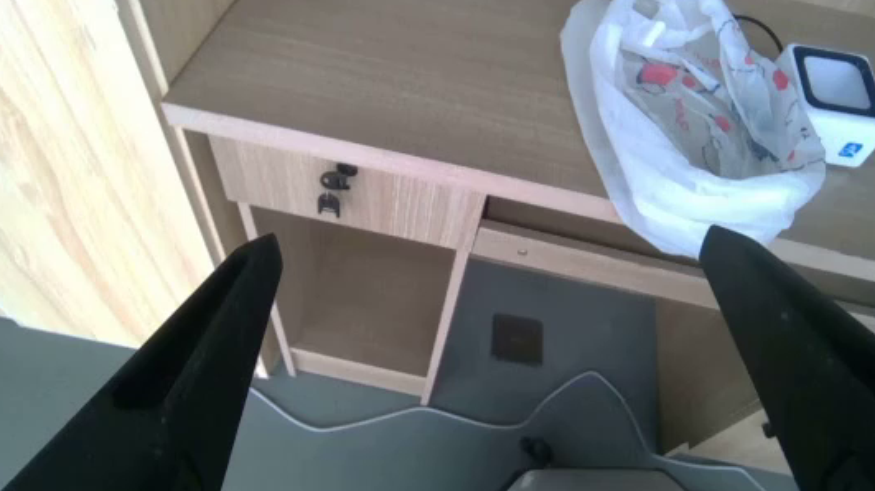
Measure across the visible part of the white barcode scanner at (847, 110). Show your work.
Real size ~ 13.0 cm
Edges: (817, 47), (869, 156)
Apparent size = sqrt((869 - 817)**2 + (156 - 47)**2) = 121 px
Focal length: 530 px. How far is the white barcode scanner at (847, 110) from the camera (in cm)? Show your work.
Depth = focal length * real size / apparent size = 530 * 13.0 / 121 = 56.9 cm
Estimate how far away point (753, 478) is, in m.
1.103
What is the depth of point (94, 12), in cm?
42.7
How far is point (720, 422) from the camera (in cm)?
92.0
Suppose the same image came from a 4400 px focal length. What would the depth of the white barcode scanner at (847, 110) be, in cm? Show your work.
Depth = focal length * real size / apparent size = 4400 * 13.0 / 121 = 472.7 cm
